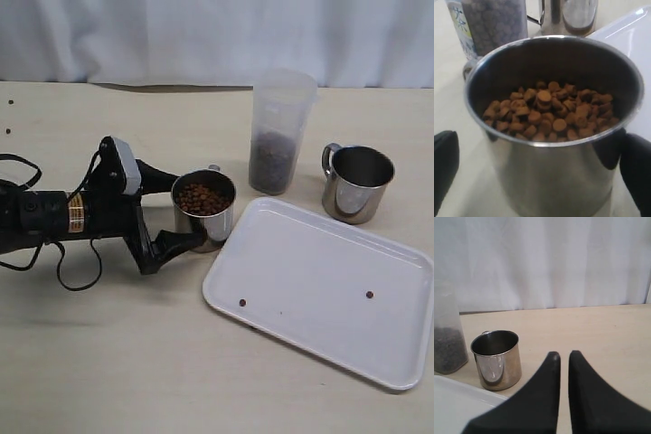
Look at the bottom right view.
Estimate the empty mug near (x=497, y=360)'s real width, not how big it looks in the image.
0.077 m
How long does the empty mug near (x=497, y=360) measure from end to end?
0.110 m
camera to the empty mug near (x=497, y=360) distance pls
0.372 m
